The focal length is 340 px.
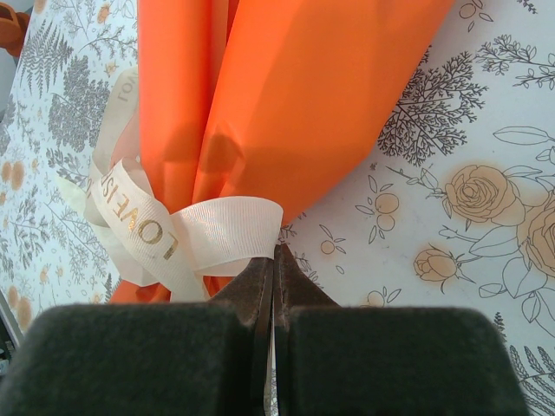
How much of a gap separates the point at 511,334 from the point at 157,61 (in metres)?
0.204

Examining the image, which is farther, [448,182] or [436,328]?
[448,182]

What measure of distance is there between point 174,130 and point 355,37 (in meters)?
0.091

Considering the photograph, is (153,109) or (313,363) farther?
(153,109)

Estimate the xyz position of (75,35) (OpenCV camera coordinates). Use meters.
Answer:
(-0.236, -0.199, 0.391)

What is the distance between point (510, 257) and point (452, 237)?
2.5 centimetres

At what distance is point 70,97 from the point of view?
38.7 cm

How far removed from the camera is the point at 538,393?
14.1 centimetres

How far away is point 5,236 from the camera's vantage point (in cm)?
46.3

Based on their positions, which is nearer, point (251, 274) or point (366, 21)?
point (251, 274)

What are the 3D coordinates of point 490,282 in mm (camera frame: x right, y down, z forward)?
(96, 34, 153)

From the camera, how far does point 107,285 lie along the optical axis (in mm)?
320

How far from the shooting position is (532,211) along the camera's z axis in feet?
0.481

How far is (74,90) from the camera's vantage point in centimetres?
38.3

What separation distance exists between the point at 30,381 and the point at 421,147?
178mm

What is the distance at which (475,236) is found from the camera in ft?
0.517

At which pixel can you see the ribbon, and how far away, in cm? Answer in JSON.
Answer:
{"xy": [227, 234], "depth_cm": 12.9}

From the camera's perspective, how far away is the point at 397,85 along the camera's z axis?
14.6cm
